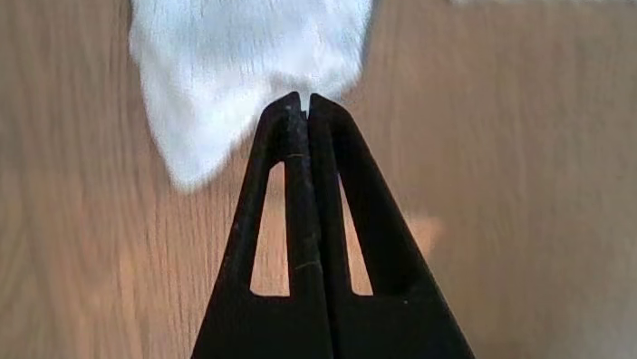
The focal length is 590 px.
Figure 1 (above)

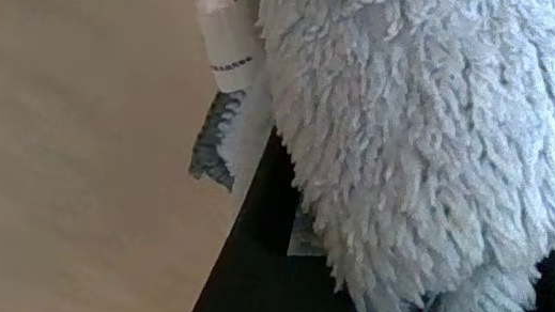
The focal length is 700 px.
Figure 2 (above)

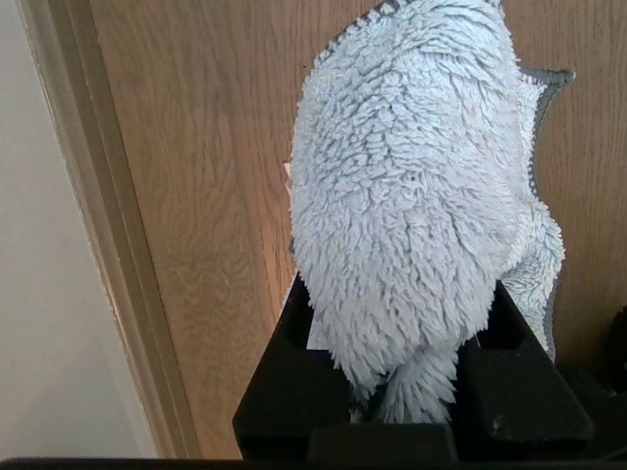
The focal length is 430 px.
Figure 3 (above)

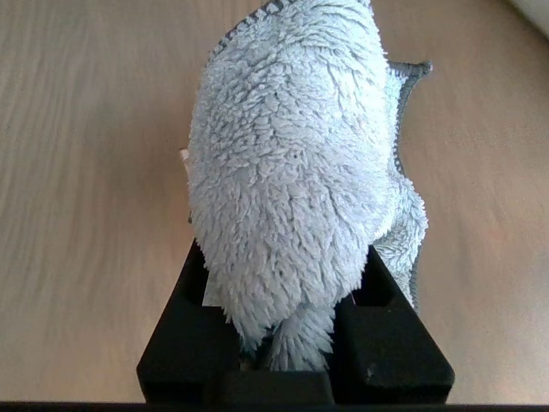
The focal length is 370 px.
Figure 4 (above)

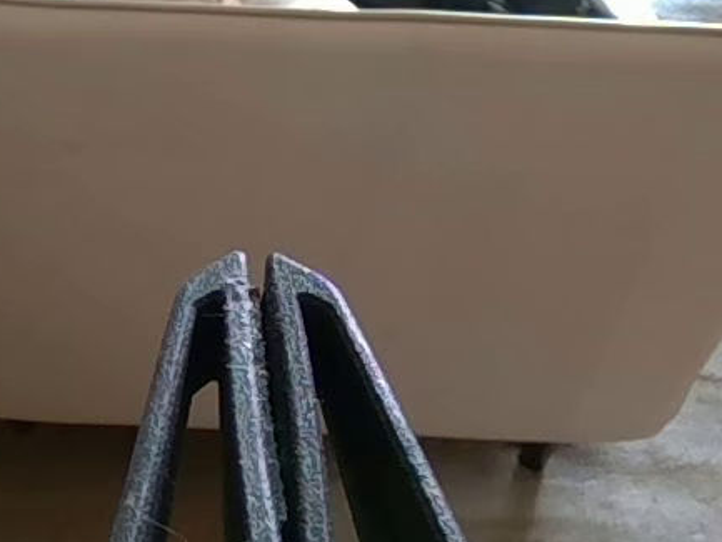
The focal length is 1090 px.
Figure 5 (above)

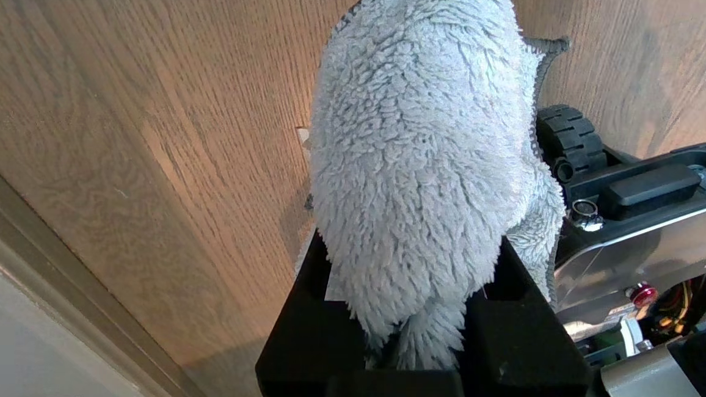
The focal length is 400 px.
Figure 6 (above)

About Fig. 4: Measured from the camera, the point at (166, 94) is 8.4 in away.
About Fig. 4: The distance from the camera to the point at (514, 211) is 14.9 in.
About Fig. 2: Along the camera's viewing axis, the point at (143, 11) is 11.1 in out.
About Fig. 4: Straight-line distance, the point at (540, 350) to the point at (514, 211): 7.9 in.
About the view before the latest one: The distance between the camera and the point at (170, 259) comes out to 39.6 in.
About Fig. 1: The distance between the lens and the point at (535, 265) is 19.4 in.
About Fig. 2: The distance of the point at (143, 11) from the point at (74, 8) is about 1.1 in.
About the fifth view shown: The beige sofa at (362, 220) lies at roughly 39.5 in from the camera.
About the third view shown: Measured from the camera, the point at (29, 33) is 14.5 in away.
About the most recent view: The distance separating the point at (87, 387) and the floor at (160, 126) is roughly 12.4 in.
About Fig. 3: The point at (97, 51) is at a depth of 17.1 in.
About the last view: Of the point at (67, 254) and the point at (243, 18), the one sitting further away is the point at (67, 254).
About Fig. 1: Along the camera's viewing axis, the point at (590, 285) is 20.1 in out.
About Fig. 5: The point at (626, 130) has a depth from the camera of 38.0 in.
